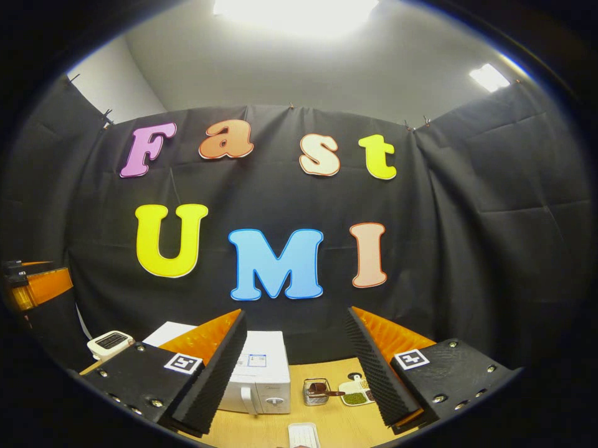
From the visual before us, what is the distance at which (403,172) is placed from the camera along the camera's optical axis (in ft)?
2.80

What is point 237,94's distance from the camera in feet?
5.15

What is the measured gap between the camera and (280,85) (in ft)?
4.93

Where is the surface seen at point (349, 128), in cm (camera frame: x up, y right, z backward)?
(52.8, 25.0, -84.7)

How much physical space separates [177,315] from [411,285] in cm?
99.1

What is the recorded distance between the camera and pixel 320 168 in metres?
0.77

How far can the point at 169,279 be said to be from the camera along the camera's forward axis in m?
0.59

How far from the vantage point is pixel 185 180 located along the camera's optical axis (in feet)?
2.14

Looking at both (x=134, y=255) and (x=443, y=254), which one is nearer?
(x=134, y=255)

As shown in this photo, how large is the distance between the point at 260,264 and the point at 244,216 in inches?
8.01

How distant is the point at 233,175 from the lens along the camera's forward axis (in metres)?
0.70

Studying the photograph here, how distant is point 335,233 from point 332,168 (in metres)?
0.30

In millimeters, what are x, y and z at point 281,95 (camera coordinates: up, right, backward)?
(1504, -161, -1646)

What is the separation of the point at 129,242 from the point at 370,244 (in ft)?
3.21

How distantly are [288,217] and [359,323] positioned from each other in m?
0.62

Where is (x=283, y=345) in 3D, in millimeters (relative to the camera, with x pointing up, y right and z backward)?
(-397, -43, -477)

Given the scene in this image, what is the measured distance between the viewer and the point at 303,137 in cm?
78.6

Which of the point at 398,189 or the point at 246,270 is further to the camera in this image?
the point at 398,189

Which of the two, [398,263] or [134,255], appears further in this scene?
[398,263]

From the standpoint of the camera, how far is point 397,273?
0.78 metres

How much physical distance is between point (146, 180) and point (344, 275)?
0.91m
